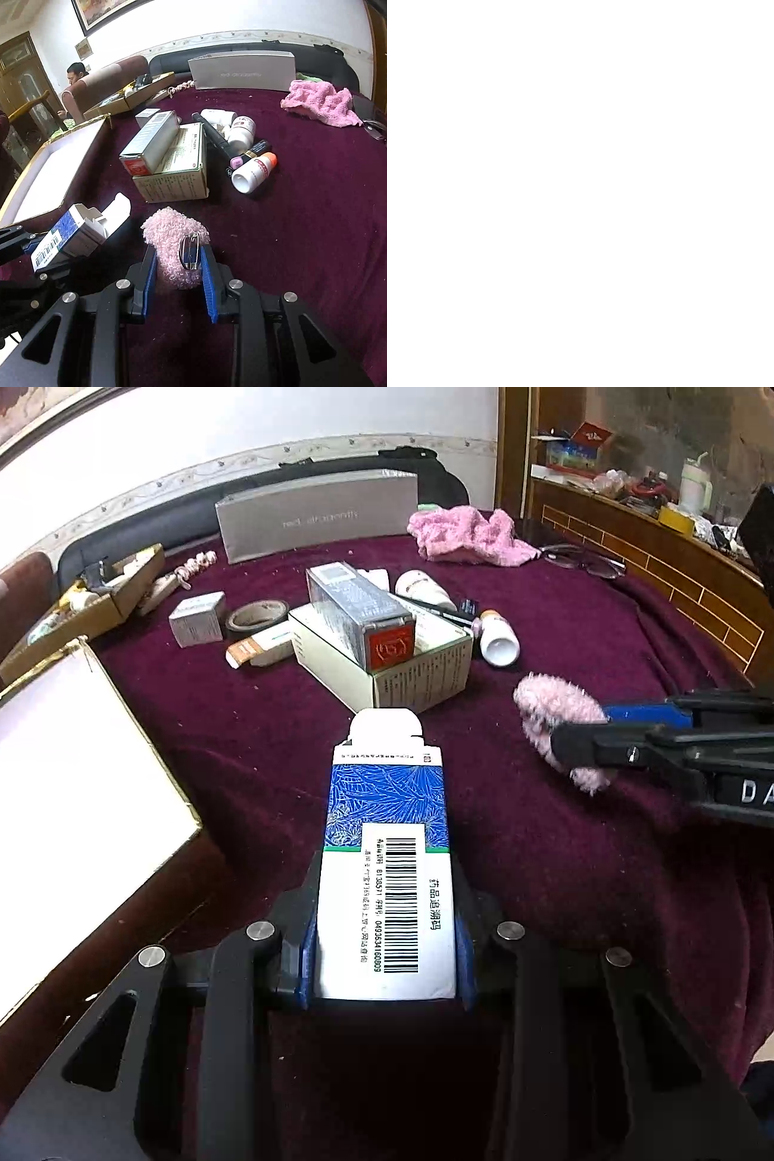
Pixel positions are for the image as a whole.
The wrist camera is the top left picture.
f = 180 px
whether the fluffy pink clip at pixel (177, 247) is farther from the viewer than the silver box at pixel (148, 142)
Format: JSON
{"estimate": false}
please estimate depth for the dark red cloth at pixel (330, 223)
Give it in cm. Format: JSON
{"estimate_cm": 14.3}
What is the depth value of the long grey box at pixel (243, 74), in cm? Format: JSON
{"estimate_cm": 39.2}
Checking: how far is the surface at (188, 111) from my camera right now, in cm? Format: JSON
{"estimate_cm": 37.8}
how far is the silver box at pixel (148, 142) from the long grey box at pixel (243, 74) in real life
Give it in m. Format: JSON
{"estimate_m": 0.385}
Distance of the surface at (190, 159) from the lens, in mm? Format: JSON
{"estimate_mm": 181}
